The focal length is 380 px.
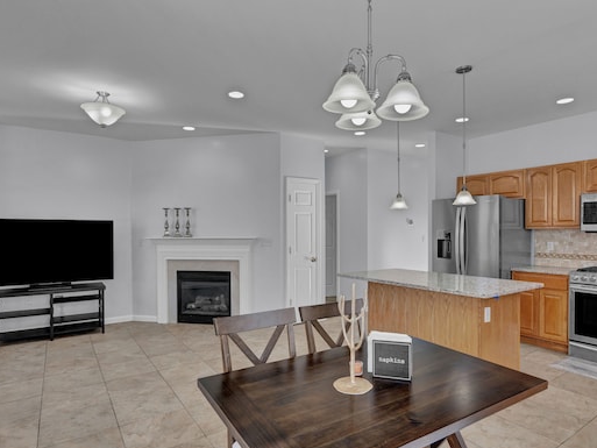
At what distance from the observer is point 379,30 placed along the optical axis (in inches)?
101

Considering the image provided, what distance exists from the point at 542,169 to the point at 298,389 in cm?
443

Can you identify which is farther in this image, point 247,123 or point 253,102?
point 247,123

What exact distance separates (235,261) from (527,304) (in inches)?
148

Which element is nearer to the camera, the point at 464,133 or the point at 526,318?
the point at 526,318

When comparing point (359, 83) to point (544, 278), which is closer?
point (359, 83)

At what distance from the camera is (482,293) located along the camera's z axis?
8.41 ft

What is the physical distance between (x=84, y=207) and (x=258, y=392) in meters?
4.93

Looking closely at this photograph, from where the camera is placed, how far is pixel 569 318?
4.03 metres

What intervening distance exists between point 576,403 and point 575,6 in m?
2.85

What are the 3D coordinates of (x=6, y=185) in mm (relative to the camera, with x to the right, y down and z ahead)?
(-3742, -490, 4942)

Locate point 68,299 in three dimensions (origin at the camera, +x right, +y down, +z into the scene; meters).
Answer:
(-2.94, 0.97, 4.88)

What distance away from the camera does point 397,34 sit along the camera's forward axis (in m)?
2.63

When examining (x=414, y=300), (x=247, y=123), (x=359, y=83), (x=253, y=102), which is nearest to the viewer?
(x=359, y=83)

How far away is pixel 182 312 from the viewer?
5678 mm

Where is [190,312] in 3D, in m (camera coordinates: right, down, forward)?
(-1.61, 1.32, 5.69)

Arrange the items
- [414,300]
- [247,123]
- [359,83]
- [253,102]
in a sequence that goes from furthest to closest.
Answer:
[247,123] → [253,102] → [414,300] → [359,83]

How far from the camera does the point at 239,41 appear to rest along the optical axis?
9.06ft

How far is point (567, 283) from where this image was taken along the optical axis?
4.04 metres

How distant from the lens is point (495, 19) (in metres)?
2.44

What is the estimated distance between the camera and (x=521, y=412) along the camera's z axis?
110 inches

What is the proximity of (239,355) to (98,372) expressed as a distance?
1377 mm

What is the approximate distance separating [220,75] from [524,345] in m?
4.48
